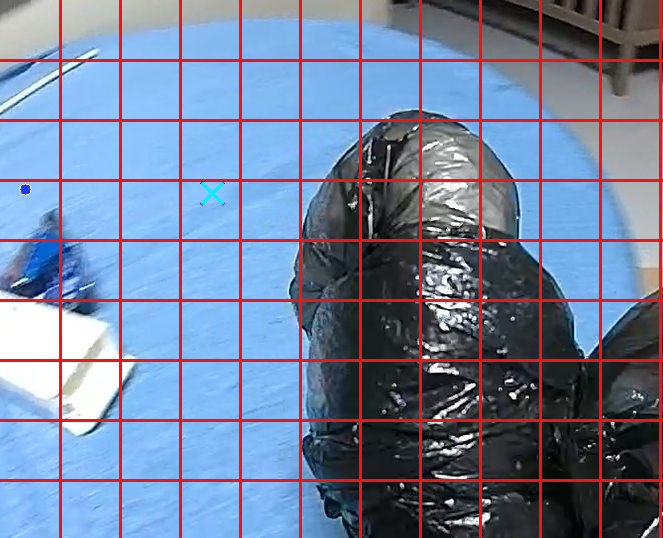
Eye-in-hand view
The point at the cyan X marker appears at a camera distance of 39.5 cm.
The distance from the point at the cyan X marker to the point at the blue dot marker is 19.2 cm.
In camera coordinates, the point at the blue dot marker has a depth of 46.1 cm.
